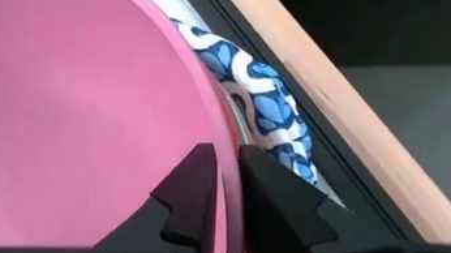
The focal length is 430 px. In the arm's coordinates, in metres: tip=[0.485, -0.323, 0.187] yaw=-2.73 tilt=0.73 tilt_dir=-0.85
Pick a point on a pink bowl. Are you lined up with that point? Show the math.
Pink bowl: pixel (4, 103)
Where the gripper would land, going straight down: (222, 162)
Error right in the image ≈ -0.083 m
Error up in the image ≈ 0.027 m
Image right, in the arm's axes = (cos(yaw), sin(yaw)) = (cos(-2.73), sin(-2.73)) = (-0.916, -0.400)
Image up, in the arm's axes = (-sin(yaw), cos(yaw)) = (0.400, -0.916)
Move = error right × image right + error up × image up = -0.083 × (-0.916, -0.400) + 0.027 × (0.400, -0.916) = (0.087, 0.008) m
Goal = tip + move = (0.485, -0.323) + (0.087, 0.008) = (0.572, -0.315) m
Length of the move = √(0.087² + 0.008²) = 0.087 m
Lined up (within 0.02 m)? 0.087 ≥ 0.02, so no
